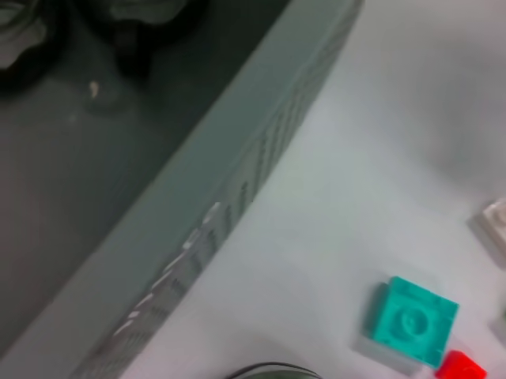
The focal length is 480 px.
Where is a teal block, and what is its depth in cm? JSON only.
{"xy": [415, 320], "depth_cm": 22.6}
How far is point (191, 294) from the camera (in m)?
0.230
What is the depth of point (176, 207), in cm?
8.2
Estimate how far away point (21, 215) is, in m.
0.234
